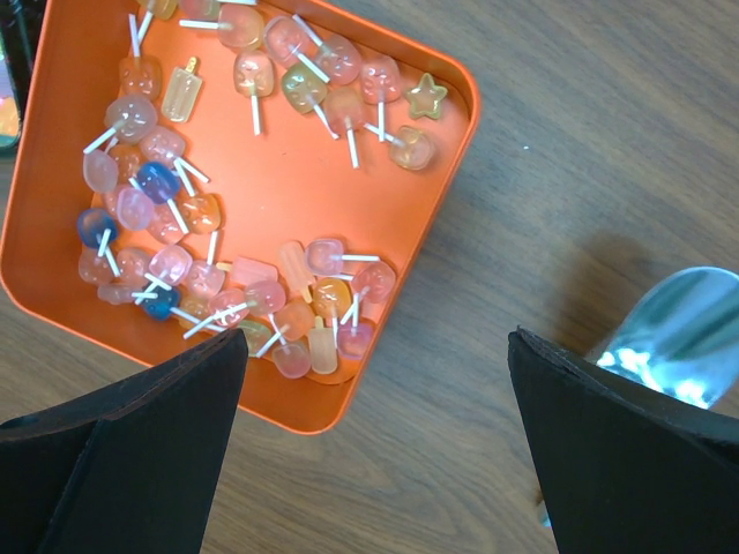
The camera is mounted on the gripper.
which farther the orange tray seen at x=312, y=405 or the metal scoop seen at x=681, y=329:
the orange tray
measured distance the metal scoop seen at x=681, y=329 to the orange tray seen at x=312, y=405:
18.1 cm
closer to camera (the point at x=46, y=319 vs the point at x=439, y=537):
the point at x=46, y=319
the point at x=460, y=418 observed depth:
27.5 cm
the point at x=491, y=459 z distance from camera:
28.0 cm
